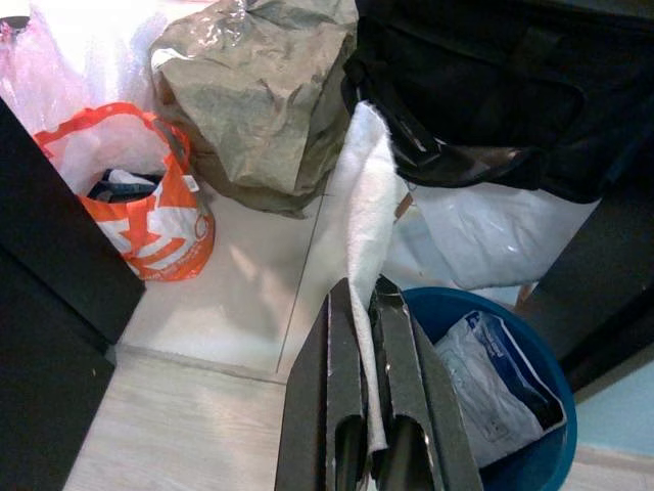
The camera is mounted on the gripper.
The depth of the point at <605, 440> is 69.3 centimeters.
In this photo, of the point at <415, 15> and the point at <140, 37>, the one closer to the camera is the point at <415, 15>.
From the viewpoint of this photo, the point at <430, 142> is 62.9 centimeters away.
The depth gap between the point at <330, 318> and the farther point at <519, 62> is 40.6 centimeters.
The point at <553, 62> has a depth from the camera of 46.4 centimeters.
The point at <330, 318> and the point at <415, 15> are 57.1 centimeters apart.
